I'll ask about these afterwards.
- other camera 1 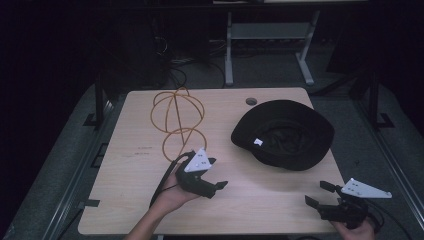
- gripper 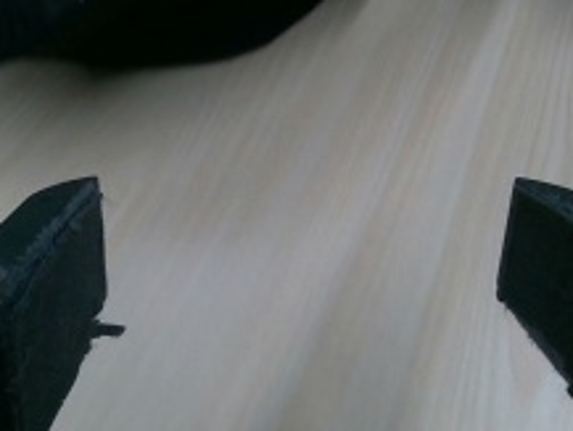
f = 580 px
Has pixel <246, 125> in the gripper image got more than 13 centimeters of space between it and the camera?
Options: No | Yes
Yes
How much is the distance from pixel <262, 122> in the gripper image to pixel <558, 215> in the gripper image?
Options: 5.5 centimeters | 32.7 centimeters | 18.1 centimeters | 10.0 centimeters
18.1 centimeters
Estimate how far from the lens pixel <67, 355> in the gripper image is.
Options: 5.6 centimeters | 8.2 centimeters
8.2 centimeters
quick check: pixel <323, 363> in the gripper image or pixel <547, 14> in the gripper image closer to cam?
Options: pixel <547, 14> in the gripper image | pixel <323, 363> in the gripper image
pixel <323, 363> in the gripper image
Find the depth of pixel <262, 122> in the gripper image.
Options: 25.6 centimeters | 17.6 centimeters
25.6 centimeters
